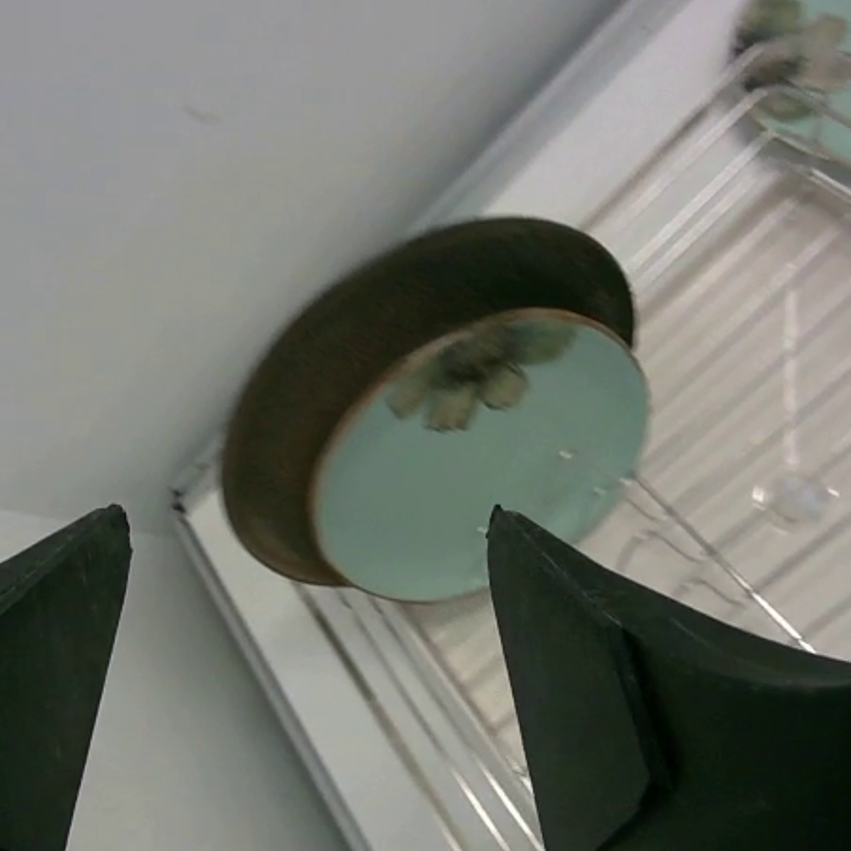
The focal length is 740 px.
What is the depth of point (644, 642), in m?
0.079
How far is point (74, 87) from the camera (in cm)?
44.4
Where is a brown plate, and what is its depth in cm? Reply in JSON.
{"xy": [464, 273], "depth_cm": 32.9}
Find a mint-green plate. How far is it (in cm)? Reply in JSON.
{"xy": [403, 496], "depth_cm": 40.1}
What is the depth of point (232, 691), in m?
0.689
